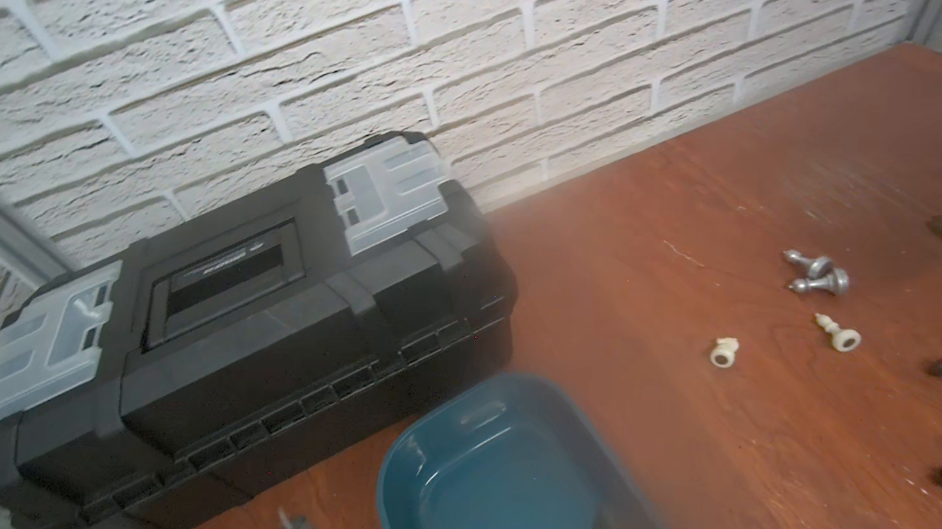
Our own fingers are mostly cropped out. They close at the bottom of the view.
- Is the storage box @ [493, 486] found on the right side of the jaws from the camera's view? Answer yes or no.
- Yes
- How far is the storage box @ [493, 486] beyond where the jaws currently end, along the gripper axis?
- 0.187 metres
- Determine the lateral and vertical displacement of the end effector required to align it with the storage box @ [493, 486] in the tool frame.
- Right: 0.027 metres and down: 0.222 metres
